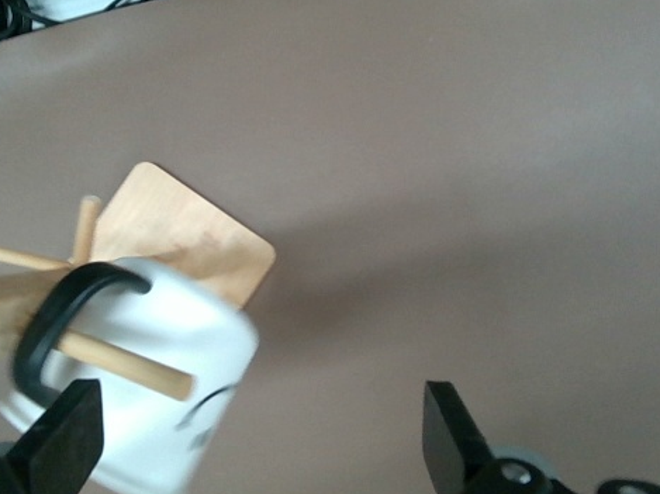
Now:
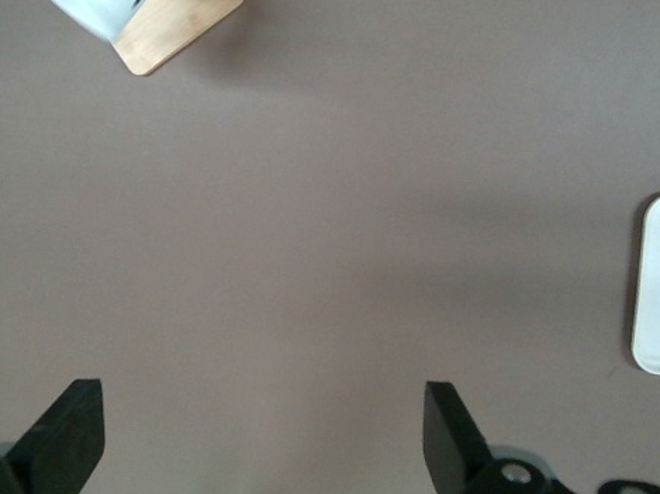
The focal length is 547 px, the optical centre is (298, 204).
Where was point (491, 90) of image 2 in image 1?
[585, 252]
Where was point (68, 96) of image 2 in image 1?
hidden
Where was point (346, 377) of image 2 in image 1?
out of view
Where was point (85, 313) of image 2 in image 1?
out of view
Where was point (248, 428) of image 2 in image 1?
out of view
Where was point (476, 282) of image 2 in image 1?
out of view
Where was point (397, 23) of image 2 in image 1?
[454, 218]
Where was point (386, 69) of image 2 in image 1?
[462, 273]
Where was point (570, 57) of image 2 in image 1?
[650, 185]
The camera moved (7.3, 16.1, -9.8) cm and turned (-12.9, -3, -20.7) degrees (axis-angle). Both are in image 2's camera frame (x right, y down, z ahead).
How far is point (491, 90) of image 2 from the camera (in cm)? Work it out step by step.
In image 1: (585, 252)
Lens distortion: small
Without the rotation = (585, 252) rotated by (12.9, 3, 20.7) degrees = (603, 236)
Shift in y = 236 - 90 = 146 px
Pixels from centre = 236 - 204 = 32 px
Depth = (focal length * move down - pixels from centre * move ahead) / shift = (547 * 16.1 - 32 * (-9.8)) / 146 = (8806.7 - (-313.6)) / 146 = 9120.3 / 146 = 62.5 cm
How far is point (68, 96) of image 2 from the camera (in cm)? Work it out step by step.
In image 1: hidden, so can't triangulate
Depth: about 65.2 cm
